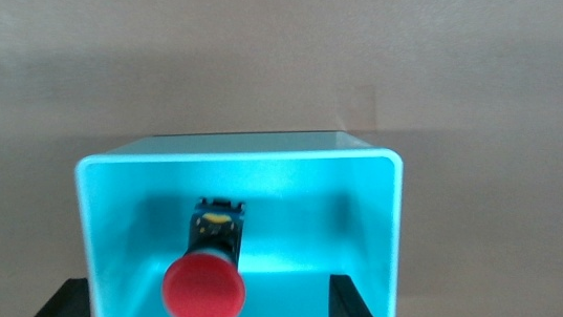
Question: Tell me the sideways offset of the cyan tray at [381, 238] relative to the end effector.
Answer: About 8.0 cm to the right, I think.

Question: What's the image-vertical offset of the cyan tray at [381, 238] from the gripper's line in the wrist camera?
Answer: Go 0.8 cm up.

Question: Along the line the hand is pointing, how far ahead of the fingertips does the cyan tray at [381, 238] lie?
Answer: 3.2 cm ahead.

